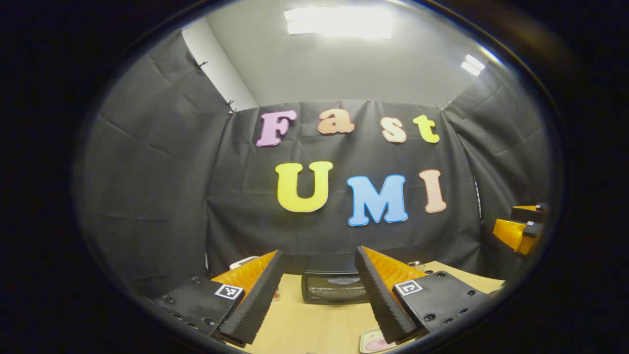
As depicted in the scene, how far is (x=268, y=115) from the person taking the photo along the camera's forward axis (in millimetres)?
1229

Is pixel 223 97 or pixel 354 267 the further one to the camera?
pixel 223 97

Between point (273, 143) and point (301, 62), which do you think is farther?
point (301, 62)

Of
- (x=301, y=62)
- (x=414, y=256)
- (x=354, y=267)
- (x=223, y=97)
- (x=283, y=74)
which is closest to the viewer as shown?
(x=354, y=267)

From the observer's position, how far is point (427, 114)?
1.07 m

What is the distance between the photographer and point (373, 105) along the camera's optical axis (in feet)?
3.80

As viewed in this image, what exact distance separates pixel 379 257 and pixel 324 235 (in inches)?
30.02

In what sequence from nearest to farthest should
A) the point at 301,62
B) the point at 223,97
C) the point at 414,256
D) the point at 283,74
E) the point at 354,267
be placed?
the point at 354,267 < the point at 414,256 < the point at 223,97 < the point at 301,62 < the point at 283,74

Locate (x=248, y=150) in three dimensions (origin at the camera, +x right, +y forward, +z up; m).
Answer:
(-0.495, 1.096, 0.253)

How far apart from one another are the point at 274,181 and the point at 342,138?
55.9cm

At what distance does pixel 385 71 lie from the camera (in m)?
1.57

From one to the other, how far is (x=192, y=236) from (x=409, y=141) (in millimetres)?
1627

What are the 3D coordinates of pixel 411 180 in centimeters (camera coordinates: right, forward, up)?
(62.0, 87.4, -0.3)

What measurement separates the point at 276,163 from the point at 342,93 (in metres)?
1.92

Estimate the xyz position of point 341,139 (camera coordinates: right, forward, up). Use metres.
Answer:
(0.186, 1.046, 0.321)

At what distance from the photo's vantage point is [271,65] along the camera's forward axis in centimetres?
174.6

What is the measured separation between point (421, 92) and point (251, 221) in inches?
115.77

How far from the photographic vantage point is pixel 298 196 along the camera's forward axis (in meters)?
0.92

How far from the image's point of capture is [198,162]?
857 mm

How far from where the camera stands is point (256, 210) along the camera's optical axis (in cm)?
89.0

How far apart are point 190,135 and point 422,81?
294.8 centimetres

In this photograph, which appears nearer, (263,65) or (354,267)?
(354,267)

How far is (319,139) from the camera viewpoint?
1069 millimetres
